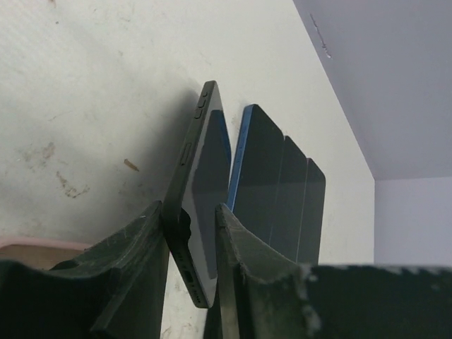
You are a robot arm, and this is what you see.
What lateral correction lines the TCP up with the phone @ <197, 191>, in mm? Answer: 3 millimeters to the right
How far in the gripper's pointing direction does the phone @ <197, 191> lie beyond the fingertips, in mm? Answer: 10 millimeters
